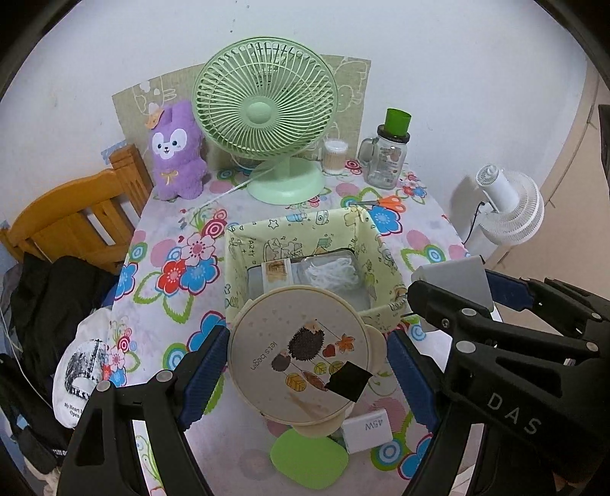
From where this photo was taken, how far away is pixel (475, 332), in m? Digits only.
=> 0.070
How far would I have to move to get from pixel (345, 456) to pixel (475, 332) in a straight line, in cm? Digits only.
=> 25.2
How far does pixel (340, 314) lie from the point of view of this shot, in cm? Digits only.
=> 11.8
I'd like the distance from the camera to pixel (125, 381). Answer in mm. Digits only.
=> 246
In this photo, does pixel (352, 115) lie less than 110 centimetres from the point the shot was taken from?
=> Yes.
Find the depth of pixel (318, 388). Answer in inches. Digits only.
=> 4.1
